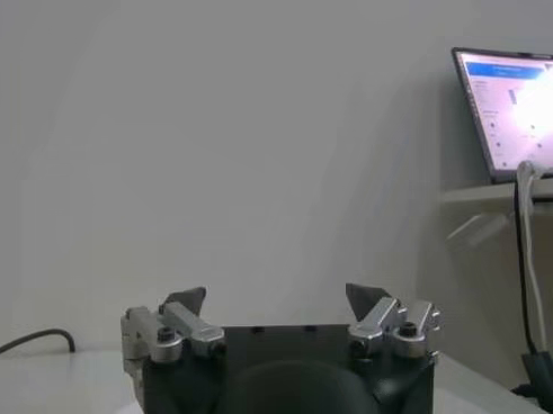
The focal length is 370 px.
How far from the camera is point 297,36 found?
23.83 inches

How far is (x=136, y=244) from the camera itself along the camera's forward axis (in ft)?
1.779

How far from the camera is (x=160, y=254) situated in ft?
1.798

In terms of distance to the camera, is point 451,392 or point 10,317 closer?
point 451,392

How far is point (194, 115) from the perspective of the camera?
56.6 cm

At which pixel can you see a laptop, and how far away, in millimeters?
(541, 107), 623 millimeters

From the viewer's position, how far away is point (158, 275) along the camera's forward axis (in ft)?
1.792

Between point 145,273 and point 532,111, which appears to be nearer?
point 145,273

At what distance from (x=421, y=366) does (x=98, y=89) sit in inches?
22.02

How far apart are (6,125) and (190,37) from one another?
0.966 ft

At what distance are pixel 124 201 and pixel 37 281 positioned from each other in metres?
0.165

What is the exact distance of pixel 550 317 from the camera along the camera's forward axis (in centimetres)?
64.9

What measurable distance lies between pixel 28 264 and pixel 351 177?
0.504 metres

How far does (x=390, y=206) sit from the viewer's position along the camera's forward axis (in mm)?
626

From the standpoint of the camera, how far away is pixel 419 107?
647 mm

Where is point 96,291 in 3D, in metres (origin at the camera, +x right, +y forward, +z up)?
(-0.262, 0.529, -0.124)

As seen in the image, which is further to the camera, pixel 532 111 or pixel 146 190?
pixel 532 111

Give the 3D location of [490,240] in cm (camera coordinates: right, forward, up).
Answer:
(37.8, 66.0, -5.9)
